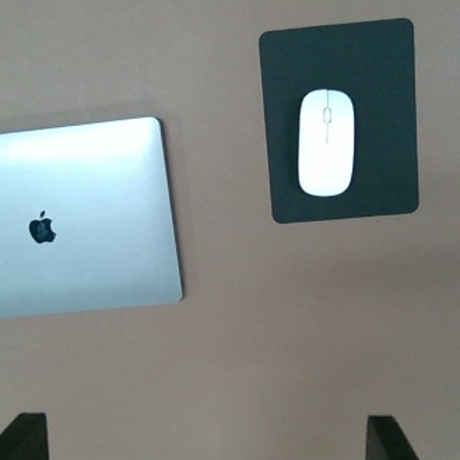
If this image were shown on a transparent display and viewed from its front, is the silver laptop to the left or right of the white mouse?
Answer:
left
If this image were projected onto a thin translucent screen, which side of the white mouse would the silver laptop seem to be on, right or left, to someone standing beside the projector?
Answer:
left
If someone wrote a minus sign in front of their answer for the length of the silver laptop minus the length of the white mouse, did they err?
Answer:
yes
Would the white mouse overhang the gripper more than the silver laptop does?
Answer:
no
